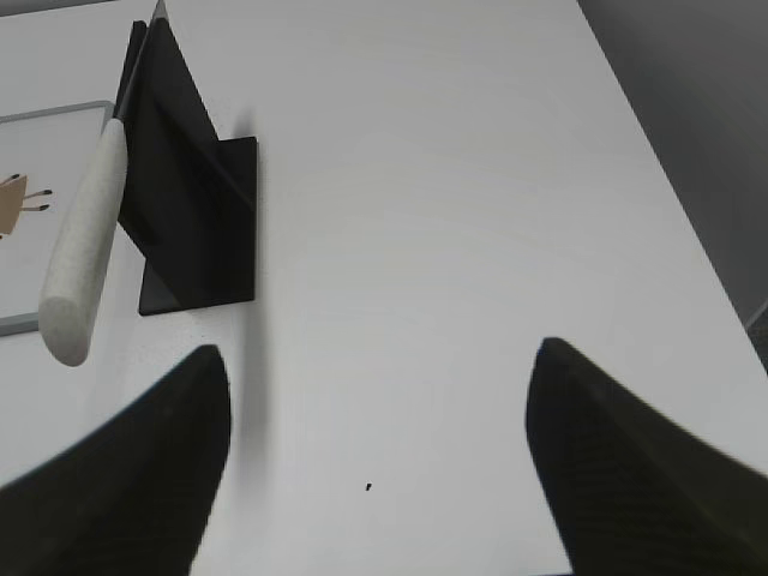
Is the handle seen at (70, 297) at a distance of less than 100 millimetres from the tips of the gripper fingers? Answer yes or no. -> no
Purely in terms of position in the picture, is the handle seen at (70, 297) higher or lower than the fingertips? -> higher
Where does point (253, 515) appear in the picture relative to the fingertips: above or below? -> below
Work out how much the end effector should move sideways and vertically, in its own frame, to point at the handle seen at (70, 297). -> left: 121 millimetres, down: 35 millimetres
